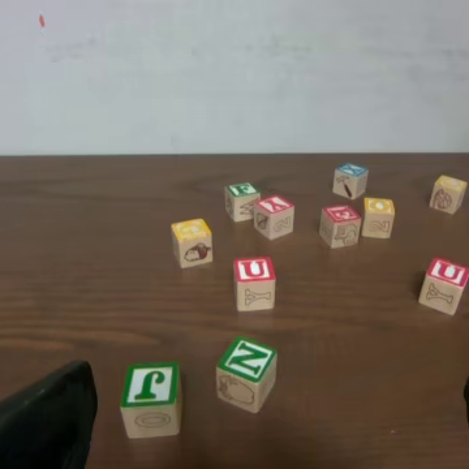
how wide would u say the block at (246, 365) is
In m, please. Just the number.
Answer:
0.038
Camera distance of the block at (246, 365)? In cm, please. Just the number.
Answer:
25.7
